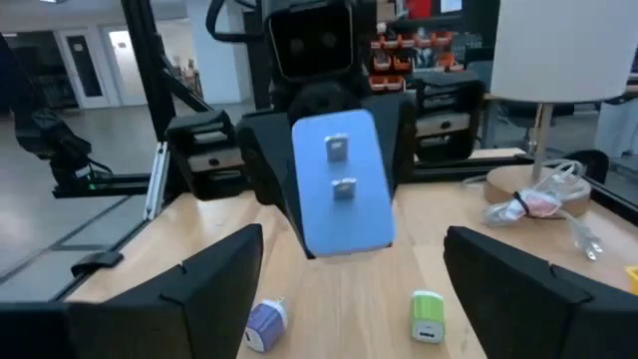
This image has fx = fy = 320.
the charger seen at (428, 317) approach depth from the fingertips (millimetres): 129
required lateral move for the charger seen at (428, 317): right
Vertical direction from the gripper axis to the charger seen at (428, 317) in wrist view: down
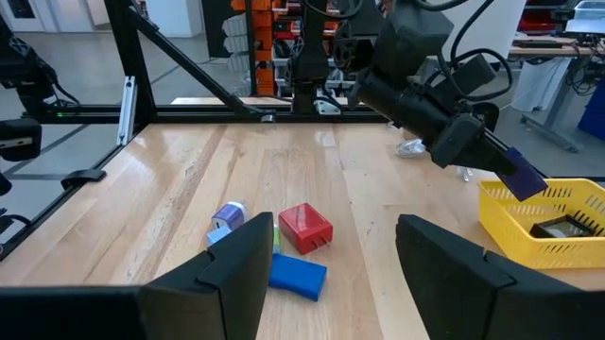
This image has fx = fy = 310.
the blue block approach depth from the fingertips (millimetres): 236
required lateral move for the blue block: right
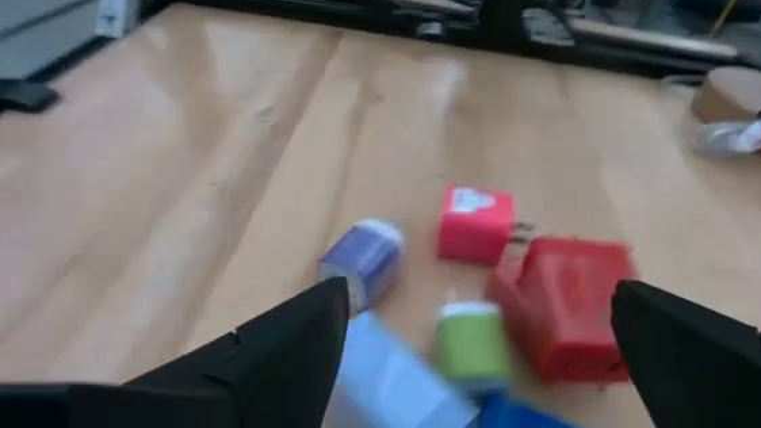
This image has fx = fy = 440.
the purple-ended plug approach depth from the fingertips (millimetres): 90
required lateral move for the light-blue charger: left
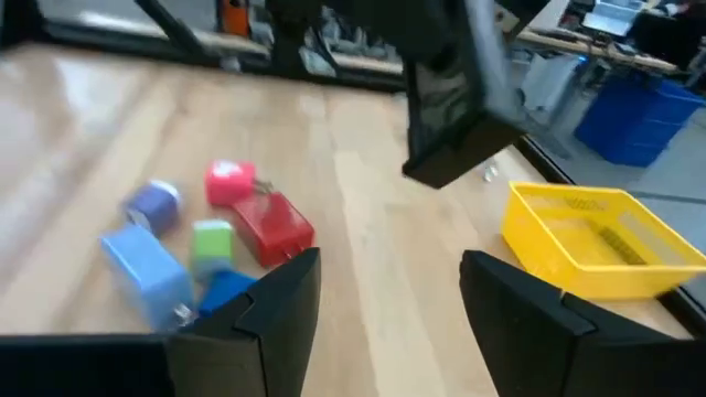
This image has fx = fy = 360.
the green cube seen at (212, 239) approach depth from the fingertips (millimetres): 135
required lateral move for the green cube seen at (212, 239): left
